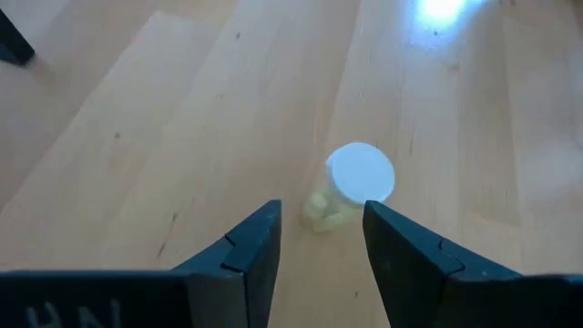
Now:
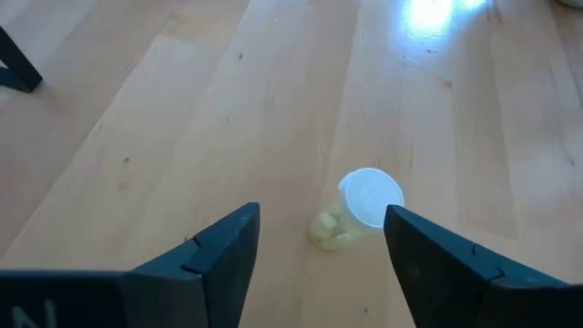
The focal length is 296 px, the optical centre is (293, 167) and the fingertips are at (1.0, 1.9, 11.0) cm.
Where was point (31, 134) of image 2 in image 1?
[22, 107]
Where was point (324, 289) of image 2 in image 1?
[314, 271]
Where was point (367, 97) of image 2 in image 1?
[367, 79]
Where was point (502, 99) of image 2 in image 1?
[511, 85]
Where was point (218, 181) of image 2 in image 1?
[209, 161]
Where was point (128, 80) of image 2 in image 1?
[123, 56]
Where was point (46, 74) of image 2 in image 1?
[39, 48]
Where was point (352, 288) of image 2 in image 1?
[343, 271]
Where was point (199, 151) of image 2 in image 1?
[191, 129]
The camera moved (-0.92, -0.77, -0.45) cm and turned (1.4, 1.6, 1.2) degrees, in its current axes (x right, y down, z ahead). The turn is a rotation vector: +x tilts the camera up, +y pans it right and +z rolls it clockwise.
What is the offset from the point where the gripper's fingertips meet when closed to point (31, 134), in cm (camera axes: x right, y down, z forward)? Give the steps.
Match in image 1: (22, 107)
Lens distortion: small
Without the rotation = (22, 107) rotated by (-1.4, -1.6, -1.2) degrees = (7, 119)
Parallax in x = 7 − 31 = -24 px
Pixels from centre = 7 − 293 = -286 px
Depth = (focal length × move right − pixels from centre × move ahead) ÷ parallax = (296 × (-0.92) − (-286) × (-0.45)) ÷ (-24) = (-272.32 − 128.7) ÷ (-24) = -401.02 ÷ (-24) = 16.7 cm
Right of the camera ≈ -15.0 cm
Down from the camera ≈ -1.9 cm
Offset = (right, down, depth) − fingertips = (-15.0, -1.9, 16.7) − (1.0, 1.9, 11.0) = (-16.0, -3.8, 5.7) cm
Between the fingers? no
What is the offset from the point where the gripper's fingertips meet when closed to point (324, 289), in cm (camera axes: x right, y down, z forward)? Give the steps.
Match in image 1: (314, 271)
Lens distortion: small
Without the rotation = (314, 271) rotated by (-1.4, -1.6, -1.2) degrees = (308, 279)
Parallax in x = 308 − 324 = -16 px
Pixels from centre = 308 − 293 = 15 px
Depth = (focal length × move right − pixels from centre × move ahead) ÷ parallax = (296 × (-0.92) − 15 × (-0.45)) ÷ (-16) = (-272.32 − (-6.75)) ÷ (-16) = -265.57 ÷ (-16) = 16.6 cm
Right of the camera = (x − centre x) × depth ÷ focal length = (324 − 293) × 16.6 ÷ 296 = 1.7 cm
Down from the camera = (y − centre y) × depth ÷ focal length = (289 − 167) × 16.6 ÷ 296 = 6.8 cm
Offset = (right, down, depth) − fingertips = (1.7, 6.8, 16.6) − (1.0, 1.9, 11.0) = (0.7, 4.9, 5.6) cm
Between the fingers? no
